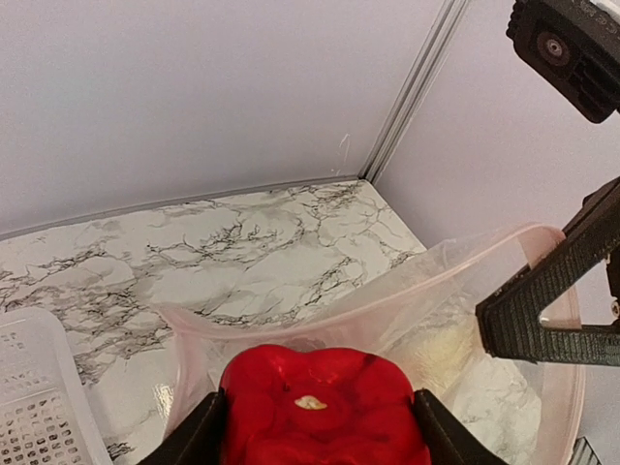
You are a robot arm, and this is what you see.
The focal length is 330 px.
What's nearer the camera in this picture, point [572, 211] or the red bell pepper near [319, 392]?
Answer:
The red bell pepper near [319, 392]
Tell me which of point [296, 238] and point [557, 263] is more distant from the lens.
Answer:
Point [296, 238]
What distance separates point [49, 202] from the camera (cm)?
Answer:
36.4 cm
depth of point [137, 235]
(in cm)
Answer:
41.5 cm
In this picture, how far from the camera is point [542, 151] (cm)?
Answer:
42.0 cm
